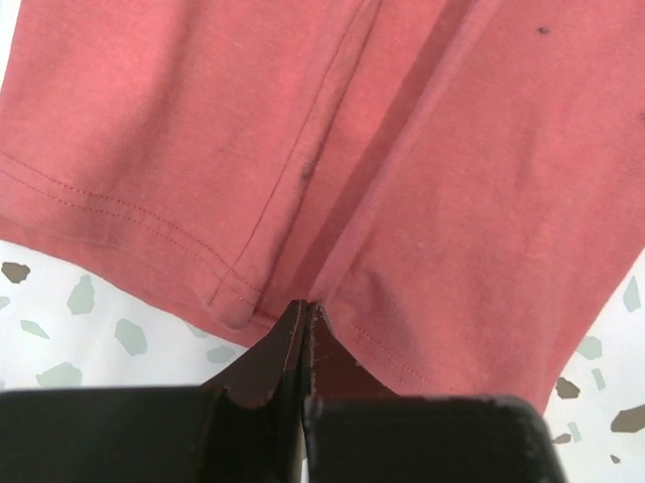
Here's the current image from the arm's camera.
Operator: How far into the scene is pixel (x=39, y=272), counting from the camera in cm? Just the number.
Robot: 18.1
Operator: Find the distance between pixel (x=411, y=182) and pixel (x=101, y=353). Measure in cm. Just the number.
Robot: 16.5
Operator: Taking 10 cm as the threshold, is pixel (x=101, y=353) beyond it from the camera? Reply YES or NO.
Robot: YES.
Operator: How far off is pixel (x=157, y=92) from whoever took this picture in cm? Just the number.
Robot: 15.3
